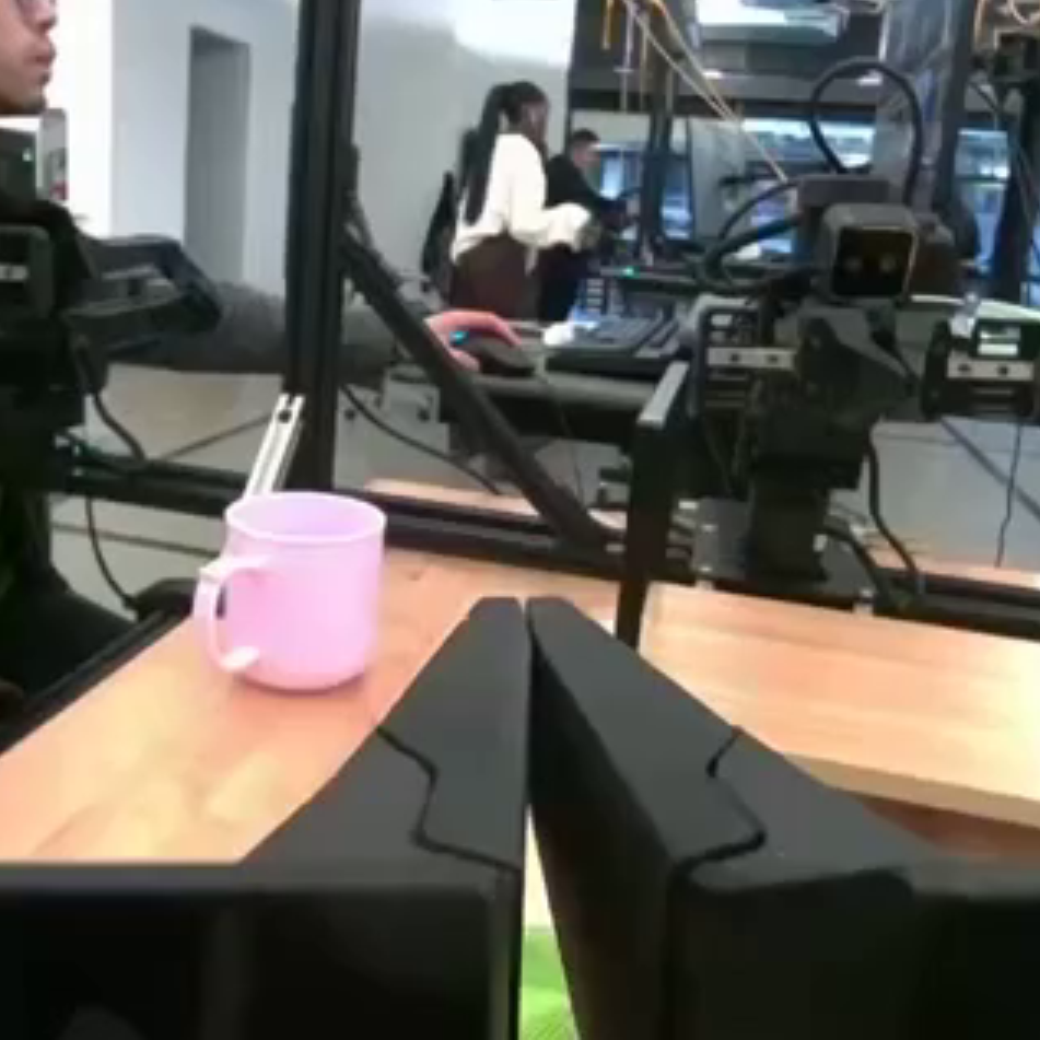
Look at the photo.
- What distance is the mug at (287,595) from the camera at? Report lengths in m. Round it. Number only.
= 0.55
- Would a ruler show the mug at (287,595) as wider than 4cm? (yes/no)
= Yes
